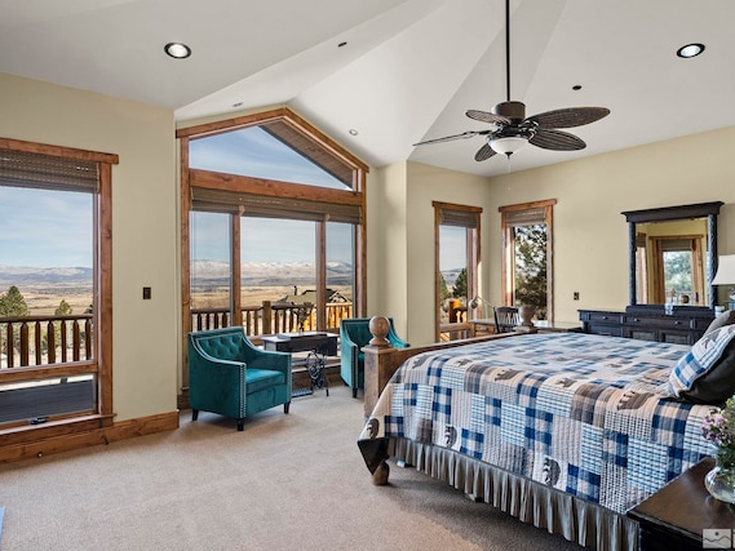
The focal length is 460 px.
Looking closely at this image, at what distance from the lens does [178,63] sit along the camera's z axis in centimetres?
353

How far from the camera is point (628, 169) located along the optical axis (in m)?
5.65

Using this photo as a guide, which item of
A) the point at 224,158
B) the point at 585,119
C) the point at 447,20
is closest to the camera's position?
the point at 585,119

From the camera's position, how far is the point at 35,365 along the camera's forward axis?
12.7 feet

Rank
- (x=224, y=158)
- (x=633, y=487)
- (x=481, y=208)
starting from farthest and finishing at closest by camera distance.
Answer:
(x=481, y=208), (x=224, y=158), (x=633, y=487)

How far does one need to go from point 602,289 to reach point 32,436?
619cm

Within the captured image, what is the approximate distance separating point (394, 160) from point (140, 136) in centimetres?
323

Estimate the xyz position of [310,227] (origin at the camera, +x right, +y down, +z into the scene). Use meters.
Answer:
(-0.75, -0.63, 5.99)

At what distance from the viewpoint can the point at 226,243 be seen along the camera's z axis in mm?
5303

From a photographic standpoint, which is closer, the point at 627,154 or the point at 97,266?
the point at 97,266

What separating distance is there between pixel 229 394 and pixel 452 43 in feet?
12.3

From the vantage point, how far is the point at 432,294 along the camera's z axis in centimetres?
646

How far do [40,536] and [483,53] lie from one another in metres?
4.82

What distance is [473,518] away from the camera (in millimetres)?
2532

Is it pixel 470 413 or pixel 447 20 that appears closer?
pixel 470 413

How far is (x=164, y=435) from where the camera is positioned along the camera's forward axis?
3.97 m

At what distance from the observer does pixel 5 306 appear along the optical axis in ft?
12.5

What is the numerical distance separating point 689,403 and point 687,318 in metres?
3.75

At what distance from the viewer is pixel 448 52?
4245mm

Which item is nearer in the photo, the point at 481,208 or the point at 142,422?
the point at 142,422

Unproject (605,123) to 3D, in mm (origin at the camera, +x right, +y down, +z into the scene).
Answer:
(2666, -1710, 5118)

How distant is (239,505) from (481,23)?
408 cm

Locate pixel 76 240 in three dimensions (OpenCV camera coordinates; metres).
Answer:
(-2.49, -0.30, 3.92)
